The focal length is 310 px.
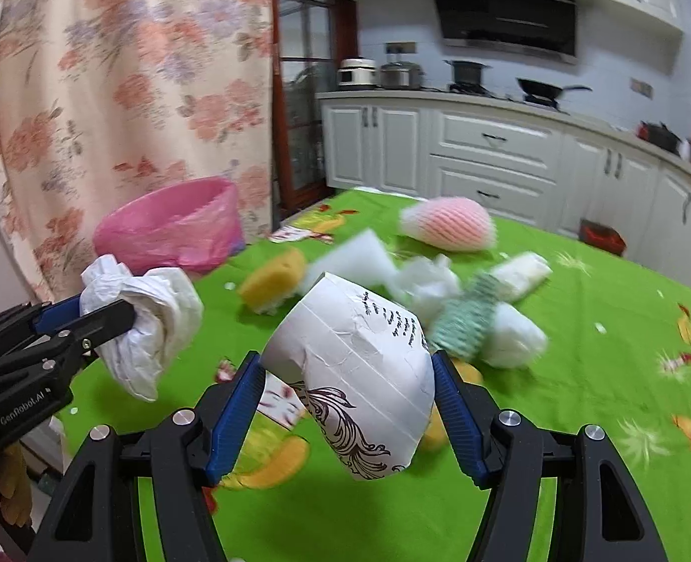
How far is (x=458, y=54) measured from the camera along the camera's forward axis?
1.567 metres

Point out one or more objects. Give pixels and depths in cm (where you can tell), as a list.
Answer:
- crushed white paper cup (360, 376): 9.9 cm
- bag (156, 321): 14.7 cm
- green net (465, 321)

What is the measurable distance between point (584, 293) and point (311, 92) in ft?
7.432

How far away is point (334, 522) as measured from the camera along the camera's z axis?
5.54 inches

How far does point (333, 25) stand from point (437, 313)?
2.508 meters

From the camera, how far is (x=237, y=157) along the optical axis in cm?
66.9

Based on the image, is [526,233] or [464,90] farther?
[464,90]

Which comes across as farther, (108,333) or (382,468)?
(108,333)

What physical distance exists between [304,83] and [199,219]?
2.061m

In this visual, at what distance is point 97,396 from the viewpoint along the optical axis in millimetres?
211

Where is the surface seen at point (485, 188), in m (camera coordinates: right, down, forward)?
(0.768, -0.510, 1.519)

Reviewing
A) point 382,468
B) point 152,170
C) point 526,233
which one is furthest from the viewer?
point 152,170

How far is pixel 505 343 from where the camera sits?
0.200 metres

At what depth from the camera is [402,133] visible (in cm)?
163.3

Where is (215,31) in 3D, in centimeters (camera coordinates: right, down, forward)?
(-29.2, -55.8, 47.1)

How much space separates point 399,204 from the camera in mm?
501

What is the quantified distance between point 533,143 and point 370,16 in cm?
163.0

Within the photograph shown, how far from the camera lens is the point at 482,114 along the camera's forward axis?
51.69 inches
